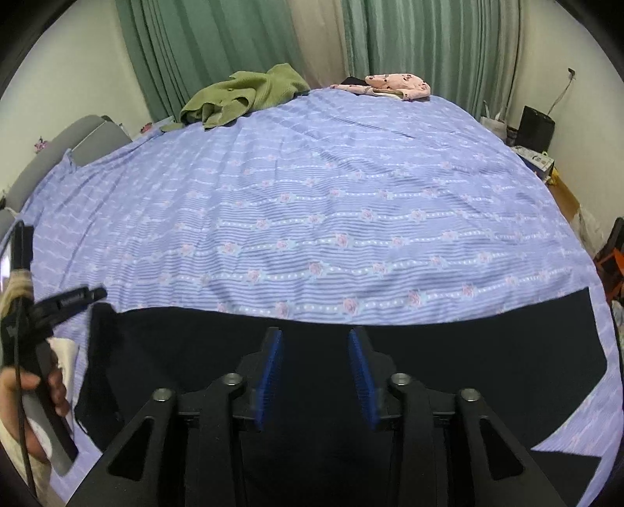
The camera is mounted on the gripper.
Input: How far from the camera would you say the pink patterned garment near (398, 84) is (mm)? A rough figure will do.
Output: 779 mm
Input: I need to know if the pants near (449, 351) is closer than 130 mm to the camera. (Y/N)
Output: N
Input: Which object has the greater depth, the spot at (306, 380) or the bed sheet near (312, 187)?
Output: the bed sheet near (312, 187)
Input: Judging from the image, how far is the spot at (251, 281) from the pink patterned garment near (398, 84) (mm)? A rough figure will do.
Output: 1044 mm
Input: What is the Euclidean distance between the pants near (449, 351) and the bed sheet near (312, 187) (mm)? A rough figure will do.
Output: 342 mm
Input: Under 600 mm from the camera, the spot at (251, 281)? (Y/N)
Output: Y
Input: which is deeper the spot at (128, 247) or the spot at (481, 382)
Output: the spot at (128, 247)
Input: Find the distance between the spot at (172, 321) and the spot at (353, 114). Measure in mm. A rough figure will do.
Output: 746 mm
